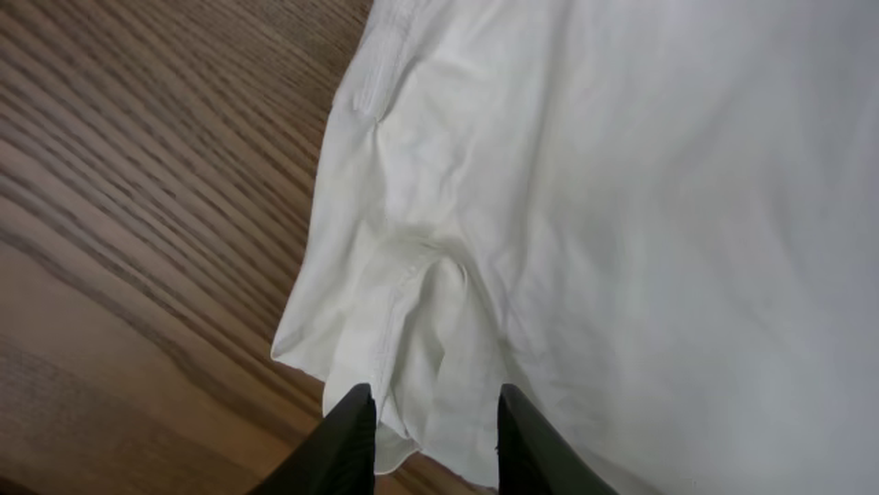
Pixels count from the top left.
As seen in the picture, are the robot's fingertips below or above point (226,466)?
above
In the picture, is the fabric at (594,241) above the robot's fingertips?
yes
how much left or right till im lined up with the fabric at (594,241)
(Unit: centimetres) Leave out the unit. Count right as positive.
6.5
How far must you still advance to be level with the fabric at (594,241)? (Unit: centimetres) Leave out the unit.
10.0
